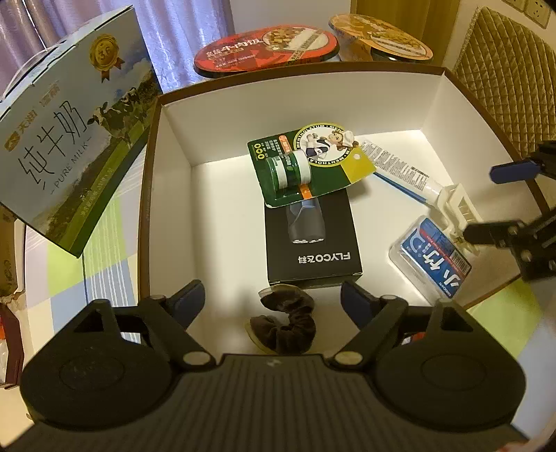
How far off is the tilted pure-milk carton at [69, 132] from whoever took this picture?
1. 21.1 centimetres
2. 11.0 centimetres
1
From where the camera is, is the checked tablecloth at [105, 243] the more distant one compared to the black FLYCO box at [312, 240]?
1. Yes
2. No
1
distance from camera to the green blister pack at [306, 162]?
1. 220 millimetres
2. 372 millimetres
1
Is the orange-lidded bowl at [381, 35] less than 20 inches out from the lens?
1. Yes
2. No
1
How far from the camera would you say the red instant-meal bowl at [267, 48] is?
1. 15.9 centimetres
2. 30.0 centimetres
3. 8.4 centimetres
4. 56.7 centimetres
2
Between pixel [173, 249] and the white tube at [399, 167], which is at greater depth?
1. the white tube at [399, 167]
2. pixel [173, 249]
1
